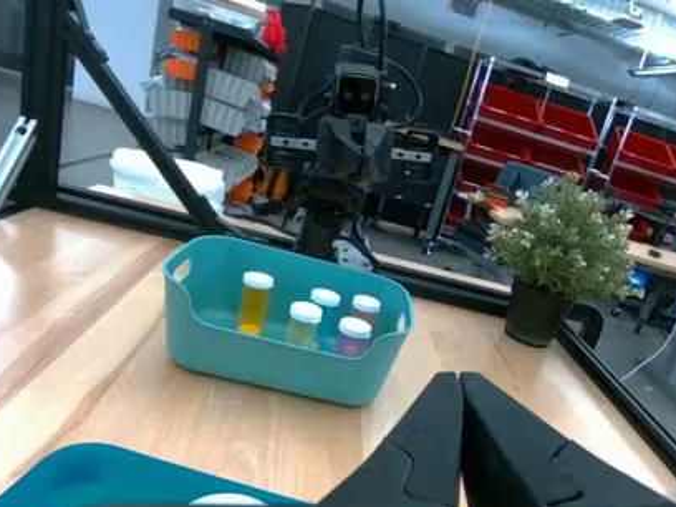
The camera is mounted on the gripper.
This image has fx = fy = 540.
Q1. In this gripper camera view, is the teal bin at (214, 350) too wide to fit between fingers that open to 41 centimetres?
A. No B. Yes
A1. A.

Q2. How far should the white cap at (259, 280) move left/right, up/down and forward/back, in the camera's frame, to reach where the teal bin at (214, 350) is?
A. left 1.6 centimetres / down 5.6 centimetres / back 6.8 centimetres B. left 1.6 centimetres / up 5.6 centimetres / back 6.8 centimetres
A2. A.

